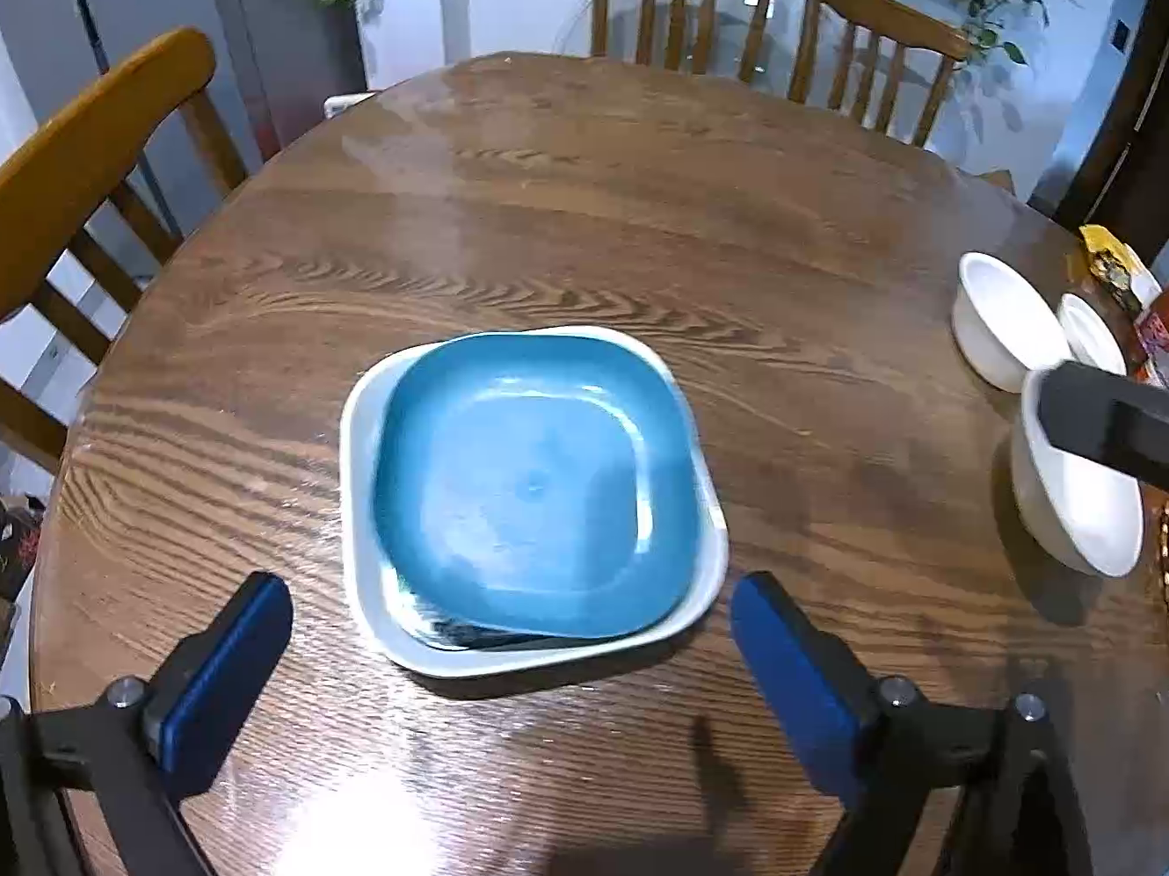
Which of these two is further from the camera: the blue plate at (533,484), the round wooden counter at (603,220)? round wooden counter
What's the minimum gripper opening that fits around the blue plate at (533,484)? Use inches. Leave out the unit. 5.1
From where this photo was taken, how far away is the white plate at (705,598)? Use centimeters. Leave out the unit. 18.6
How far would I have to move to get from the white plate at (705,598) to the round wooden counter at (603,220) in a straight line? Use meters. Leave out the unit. 0.254
